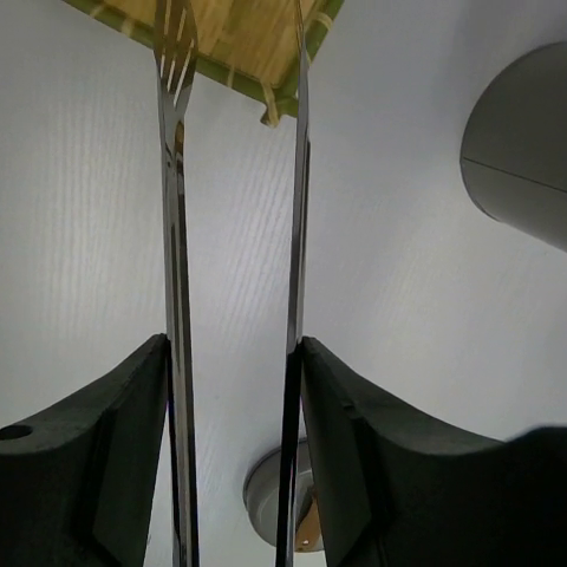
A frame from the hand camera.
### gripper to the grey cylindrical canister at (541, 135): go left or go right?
right

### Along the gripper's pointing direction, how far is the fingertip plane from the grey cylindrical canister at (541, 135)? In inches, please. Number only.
4.4

